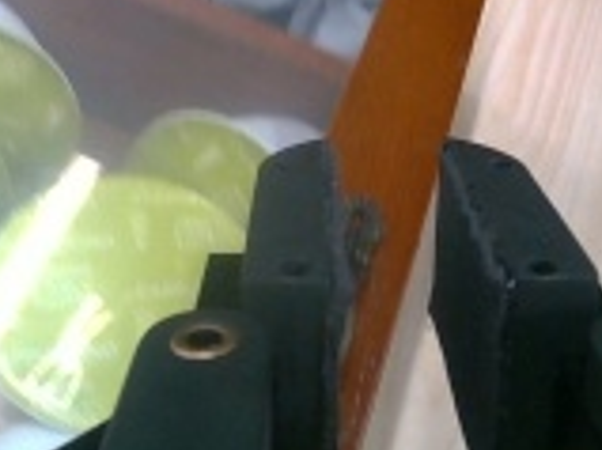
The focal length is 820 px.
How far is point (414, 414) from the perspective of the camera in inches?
7.84

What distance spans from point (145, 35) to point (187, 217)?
0.146ft

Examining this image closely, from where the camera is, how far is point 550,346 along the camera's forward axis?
0.256ft

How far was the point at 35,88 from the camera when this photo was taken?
0.167 m

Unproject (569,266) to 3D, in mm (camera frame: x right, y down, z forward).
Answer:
(26, 4, 79)

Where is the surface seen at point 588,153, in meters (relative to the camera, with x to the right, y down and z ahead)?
(0.091, -0.023, 0.259)

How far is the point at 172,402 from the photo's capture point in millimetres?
67

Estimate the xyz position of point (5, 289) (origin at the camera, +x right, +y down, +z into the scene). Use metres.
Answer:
(-0.049, 0.011, 0.139)

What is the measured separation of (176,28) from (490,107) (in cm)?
11.7

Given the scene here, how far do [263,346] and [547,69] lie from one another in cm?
22.7

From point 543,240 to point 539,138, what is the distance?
18.2 cm

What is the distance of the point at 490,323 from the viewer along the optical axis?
0.081 m

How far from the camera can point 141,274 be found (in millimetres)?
149

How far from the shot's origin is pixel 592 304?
0.077m

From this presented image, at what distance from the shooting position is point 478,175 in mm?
99

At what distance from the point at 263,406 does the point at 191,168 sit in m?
0.106

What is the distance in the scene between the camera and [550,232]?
85 millimetres
